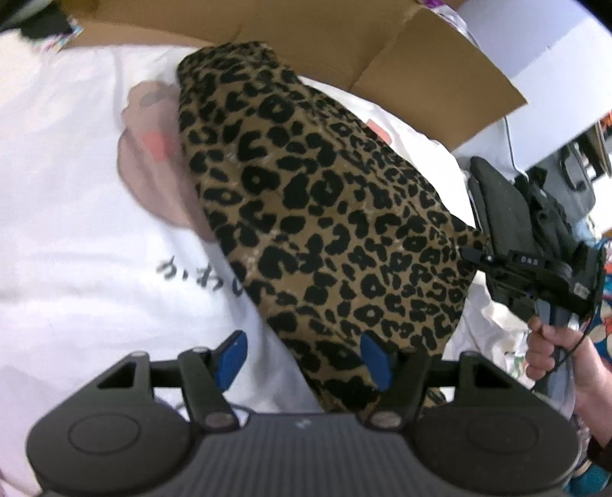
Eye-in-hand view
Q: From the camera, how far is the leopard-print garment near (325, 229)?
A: 9.6 inches
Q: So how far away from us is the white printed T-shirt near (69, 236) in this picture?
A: 6.3 inches
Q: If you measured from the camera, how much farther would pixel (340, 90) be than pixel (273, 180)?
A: 7.1 inches
